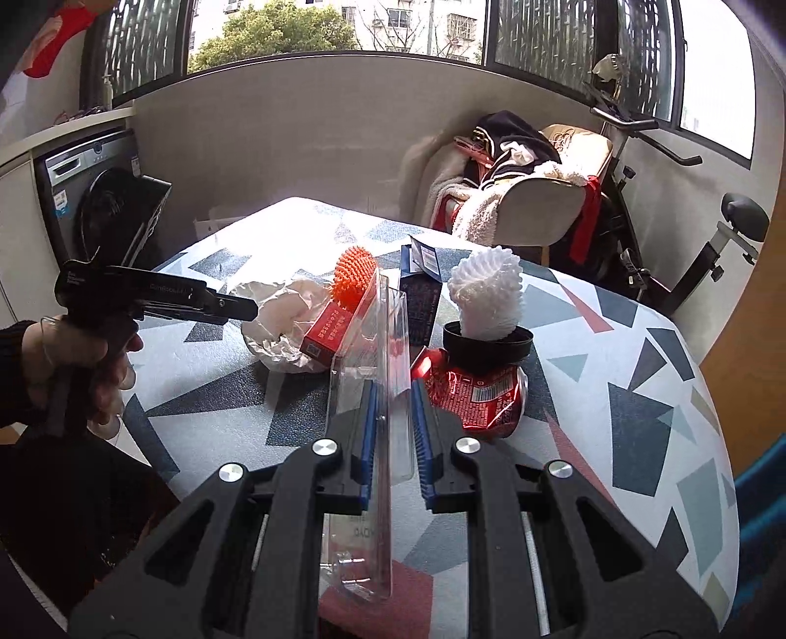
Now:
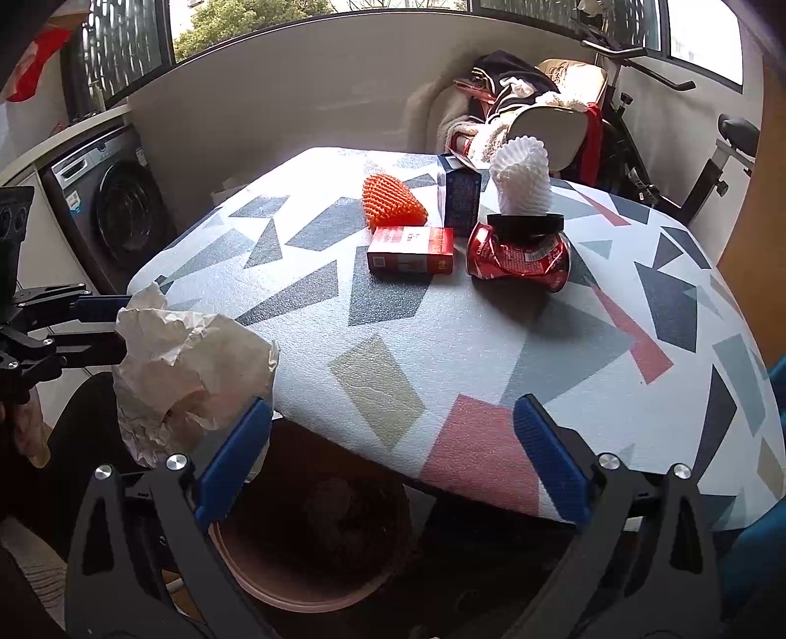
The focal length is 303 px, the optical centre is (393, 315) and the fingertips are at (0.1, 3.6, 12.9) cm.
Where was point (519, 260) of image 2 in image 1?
[464, 400]
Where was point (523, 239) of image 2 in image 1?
[475, 369]
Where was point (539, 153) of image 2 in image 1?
[511, 272]
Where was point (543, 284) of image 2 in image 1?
[485, 434]
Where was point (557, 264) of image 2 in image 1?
[505, 416]
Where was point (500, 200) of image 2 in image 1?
[460, 315]
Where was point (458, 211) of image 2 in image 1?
[411, 319]
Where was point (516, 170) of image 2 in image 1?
[479, 291]
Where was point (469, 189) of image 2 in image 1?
[426, 298]
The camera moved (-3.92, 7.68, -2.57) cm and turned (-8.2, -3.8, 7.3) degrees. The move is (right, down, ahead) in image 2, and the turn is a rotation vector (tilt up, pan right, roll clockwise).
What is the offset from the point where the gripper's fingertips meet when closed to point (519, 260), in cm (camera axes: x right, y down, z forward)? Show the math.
Match in image 1: (464, 400)
Lens distortion: too large to triangulate
Estimated depth ≈ 26.3 cm
Right of the camera ≈ 11.8 cm
Down from the camera ≈ -5.1 cm
Offset = (right, down, depth) − fingertips = (11.8, -5.1, 26.3) − (0.1, 3.6, 12.9) = (11.7, -8.7, 13.4) cm
Would closing now pinch that exact spot? no
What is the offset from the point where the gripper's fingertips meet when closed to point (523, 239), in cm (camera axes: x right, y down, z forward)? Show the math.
Match in image 1: (475, 369)
Lens distortion: too large to triangulate
Estimated depth ≈ 28.6 cm
Right of the camera ≈ 13.5 cm
Down from the camera ≈ -7.9 cm
Offset = (right, down, depth) − fingertips = (13.5, -7.9, 28.6) − (0.1, 3.6, 12.9) = (13.4, -11.5, 15.7) cm
Would closing now pinch that exact spot? no
